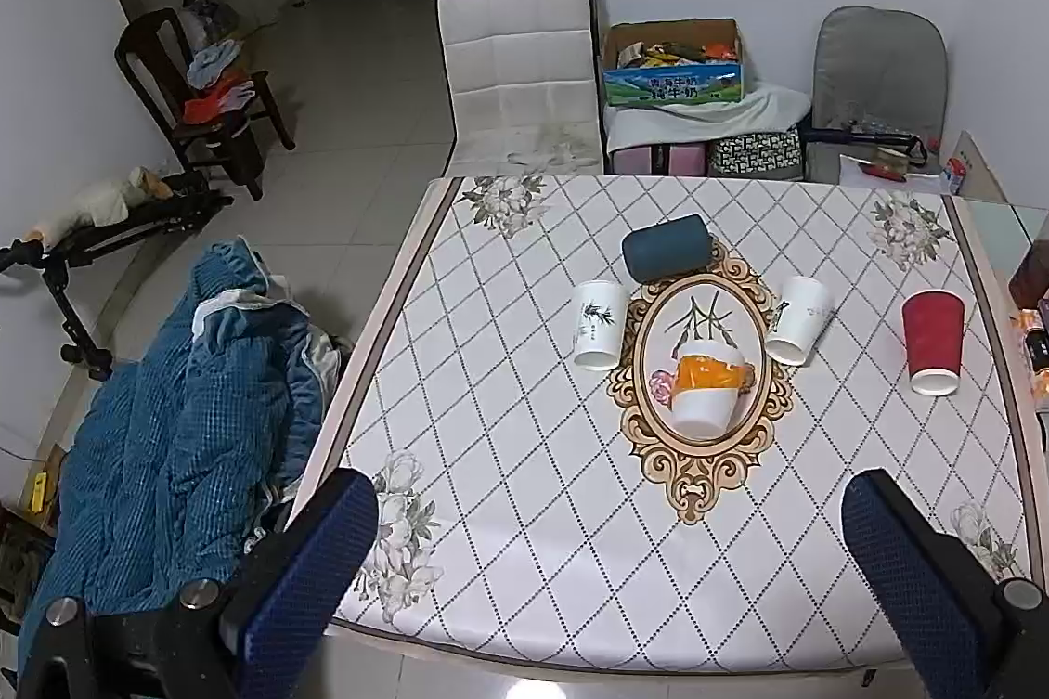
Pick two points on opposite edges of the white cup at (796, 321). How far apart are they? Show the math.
Real size ≈ 10.8 cm
Edge pixels: (777, 360), (817, 280)
Size in pixels = √((817 − 777)² + (360 − 280)²) = 89 px
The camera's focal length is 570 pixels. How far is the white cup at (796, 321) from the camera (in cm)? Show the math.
Depth = focal length × real size ÷ size in pixels = 570 × 10.8 ÷ 89 = 69.2 cm
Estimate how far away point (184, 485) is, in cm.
85.8
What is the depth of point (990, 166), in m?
1.149
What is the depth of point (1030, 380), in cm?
59.9
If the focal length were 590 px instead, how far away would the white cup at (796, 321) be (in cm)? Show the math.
Depth = focal length × real size ÷ size in pixels = 590 × 10.8 ÷ 89 = 71.6 cm
